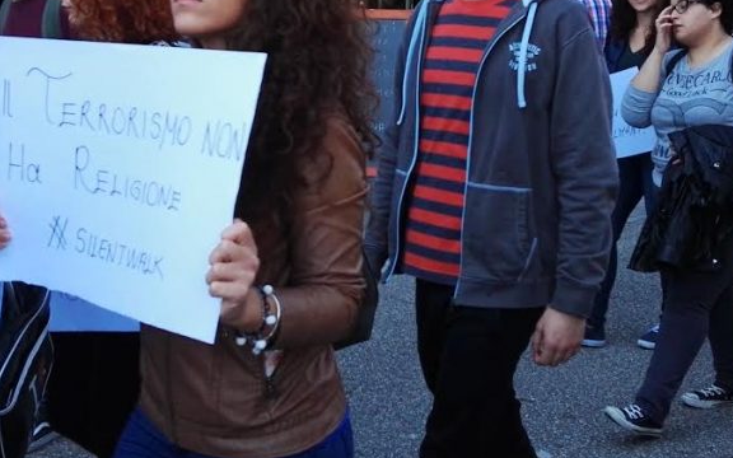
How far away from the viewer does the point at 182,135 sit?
6.17 feet

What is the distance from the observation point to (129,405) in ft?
9.91

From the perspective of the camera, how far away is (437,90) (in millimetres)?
3138

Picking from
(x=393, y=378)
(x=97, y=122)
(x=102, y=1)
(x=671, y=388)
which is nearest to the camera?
(x=97, y=122)

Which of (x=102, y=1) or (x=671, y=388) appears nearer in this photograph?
(x=102, y=1)

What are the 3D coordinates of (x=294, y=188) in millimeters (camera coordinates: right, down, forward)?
(-119, -67, 2054)

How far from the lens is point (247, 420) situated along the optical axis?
2071 millimetres

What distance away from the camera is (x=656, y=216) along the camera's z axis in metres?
4.65

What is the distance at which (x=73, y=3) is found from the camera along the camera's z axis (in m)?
3.00

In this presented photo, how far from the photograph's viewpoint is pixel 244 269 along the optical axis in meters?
1.85

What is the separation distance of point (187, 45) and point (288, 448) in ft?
2.64

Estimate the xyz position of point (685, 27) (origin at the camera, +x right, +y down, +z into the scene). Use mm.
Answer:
(1232, -779, 4747)

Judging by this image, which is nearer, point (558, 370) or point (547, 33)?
point (547, 33)

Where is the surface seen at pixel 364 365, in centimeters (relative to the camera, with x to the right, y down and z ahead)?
(-1, 62, 566)

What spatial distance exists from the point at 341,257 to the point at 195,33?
0.45 m

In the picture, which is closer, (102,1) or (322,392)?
(322,392)

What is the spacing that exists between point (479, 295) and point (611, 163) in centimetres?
46

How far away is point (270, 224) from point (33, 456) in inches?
109

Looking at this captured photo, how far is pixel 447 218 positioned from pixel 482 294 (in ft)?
0.75

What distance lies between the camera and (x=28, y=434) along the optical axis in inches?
102

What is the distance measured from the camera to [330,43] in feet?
6.96

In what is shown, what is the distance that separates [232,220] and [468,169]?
1310mm

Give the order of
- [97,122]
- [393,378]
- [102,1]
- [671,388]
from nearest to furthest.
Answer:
[97,122], [102,1], [671,388], [393,378]
